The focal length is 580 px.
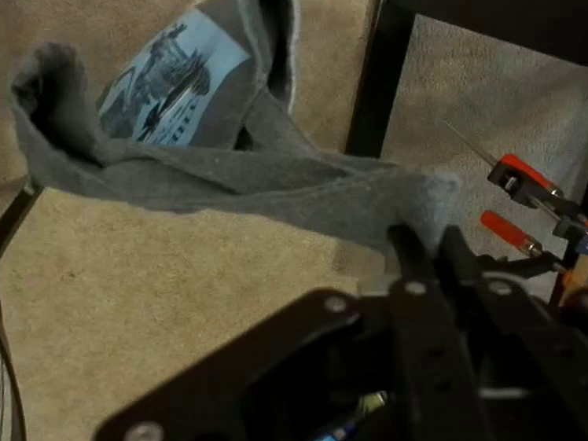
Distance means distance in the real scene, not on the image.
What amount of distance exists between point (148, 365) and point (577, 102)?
126.5 cm

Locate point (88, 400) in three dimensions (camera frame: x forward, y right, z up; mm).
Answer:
(1455, -504, -443)

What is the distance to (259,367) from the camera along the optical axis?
0.331 ft

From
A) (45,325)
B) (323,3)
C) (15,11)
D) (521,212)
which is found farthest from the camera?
(521,212)

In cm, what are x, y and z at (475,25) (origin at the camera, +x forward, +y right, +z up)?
(81.1, 26.1, 28.0)

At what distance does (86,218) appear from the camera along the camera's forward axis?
1.24 metres

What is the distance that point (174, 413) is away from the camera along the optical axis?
0.09 meters

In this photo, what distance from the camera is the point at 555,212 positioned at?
0.53m

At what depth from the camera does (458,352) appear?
0.10 m

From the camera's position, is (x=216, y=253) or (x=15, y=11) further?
(x=216, y=253)

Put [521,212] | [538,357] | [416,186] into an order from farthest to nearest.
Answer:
[521,212]
[416,186]
[538,357]

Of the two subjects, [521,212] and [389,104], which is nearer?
[389,104]

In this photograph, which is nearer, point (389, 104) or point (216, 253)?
point (389, 104)

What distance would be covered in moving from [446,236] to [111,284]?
1264mm

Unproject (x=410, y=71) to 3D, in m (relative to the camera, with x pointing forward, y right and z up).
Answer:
(1.271, 0.261, 0.332)

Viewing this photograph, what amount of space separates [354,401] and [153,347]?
1386 millimetres

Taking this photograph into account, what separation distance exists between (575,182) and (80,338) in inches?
52.50

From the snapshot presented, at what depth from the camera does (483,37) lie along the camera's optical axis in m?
1.28

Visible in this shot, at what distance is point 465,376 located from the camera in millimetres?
90

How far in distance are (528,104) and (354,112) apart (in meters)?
0.48

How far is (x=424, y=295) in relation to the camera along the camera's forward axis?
123mm

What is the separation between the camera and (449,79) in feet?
4.27

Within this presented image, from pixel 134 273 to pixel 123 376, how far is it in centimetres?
29.6
